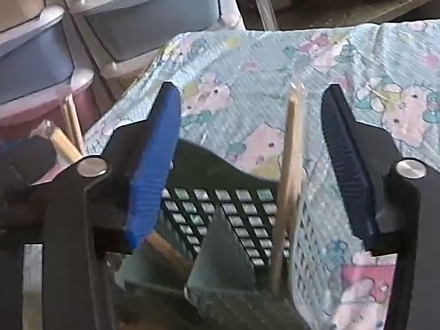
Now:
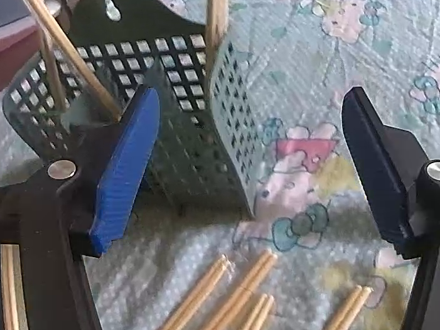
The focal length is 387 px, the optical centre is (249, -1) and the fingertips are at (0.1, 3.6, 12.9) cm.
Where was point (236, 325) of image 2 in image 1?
out of view
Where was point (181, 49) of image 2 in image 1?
[245, 200]
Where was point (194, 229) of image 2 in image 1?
out of view
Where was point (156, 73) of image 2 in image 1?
[218, 224]
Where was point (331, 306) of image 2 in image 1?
out of view
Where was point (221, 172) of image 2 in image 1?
[285, 310]
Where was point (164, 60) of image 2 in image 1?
[225, 207]
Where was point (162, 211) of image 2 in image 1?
out of view
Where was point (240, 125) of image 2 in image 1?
[304, 255]
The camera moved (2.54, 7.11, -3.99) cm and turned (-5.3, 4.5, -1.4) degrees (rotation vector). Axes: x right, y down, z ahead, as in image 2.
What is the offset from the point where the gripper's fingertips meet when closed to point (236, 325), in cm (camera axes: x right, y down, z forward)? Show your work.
Same point in image 1: out of view, so can't triangulate
Depth: about 17.1 cm
Right of the camera: about -0.8 cm
Down from the camera: about 19.7 cm
From the fingertips = (right, down, depth) - fingertips = (-0.8, 19.7, 17.1) - (0.1, 3.6, 12.9) = (-0.9, 16.1, 4.2) cm
If I closed now, would that point be between the fingertips? no
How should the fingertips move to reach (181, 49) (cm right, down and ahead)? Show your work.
Same point in image 1: (245, 200)
Lens distortion: too large to triangulate
Depth: about 27.3 cm
Right of the camera = (x - centre x) * depth / focal length = (181 - 249) * 27.3 / 387 = -4.8 cm
Down from the camera = (y - centre y) * depth / focal length = (49 - (-1)) * 27.3 / 387 = 3.5 cm
From the fingertips = (right, down, depth) - fingertips = (-4.8, 3.5, 27.3) - (0.1, 3.6, 12.9) = (-4.9, -0.1, 14.4) cm
If I closed now, would that point be between the fingertips? no
